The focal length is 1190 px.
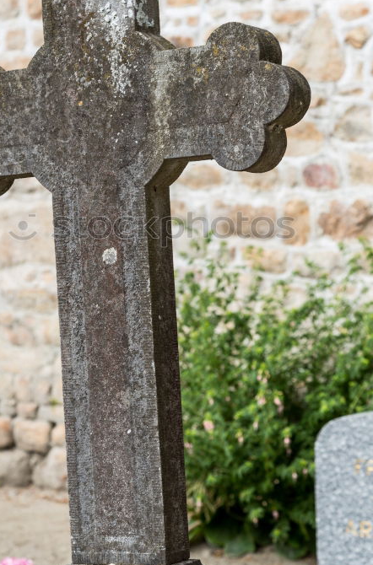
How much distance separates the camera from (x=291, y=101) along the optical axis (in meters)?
2.33

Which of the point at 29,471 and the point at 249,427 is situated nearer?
the point at 249,427

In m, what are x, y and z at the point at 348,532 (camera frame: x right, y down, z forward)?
(0.51, 0.79, 3.82)

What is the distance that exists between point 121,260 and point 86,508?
0.53 meters

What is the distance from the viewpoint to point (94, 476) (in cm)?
252

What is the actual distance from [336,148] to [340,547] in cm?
230

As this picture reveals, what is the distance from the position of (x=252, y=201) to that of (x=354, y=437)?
217 centimetres

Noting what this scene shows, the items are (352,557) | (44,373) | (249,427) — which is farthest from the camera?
(44,373)

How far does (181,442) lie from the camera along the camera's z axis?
2.56 meters

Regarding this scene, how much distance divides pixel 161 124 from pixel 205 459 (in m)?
2.79

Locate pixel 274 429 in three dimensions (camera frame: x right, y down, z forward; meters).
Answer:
(0.36, 0.60, 4.86)

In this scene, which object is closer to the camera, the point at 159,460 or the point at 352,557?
the point at 159,460

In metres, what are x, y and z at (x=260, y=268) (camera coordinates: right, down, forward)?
(0.35, -0.07, 5.67)

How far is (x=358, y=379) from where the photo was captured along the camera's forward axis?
5.02 metres

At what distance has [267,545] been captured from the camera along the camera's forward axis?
17.1ft

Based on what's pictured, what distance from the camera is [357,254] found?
5.42 m

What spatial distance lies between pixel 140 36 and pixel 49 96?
25 centimetres

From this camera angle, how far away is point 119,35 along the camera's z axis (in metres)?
2.49

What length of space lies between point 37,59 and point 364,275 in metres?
3.15

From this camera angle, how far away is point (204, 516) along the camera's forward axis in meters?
5.28

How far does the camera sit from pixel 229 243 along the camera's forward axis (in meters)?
5.83

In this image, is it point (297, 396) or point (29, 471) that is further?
point (29, 471)

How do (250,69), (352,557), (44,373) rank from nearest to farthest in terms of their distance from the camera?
1. (250,69)
2. (352,557)
3. (44,373)
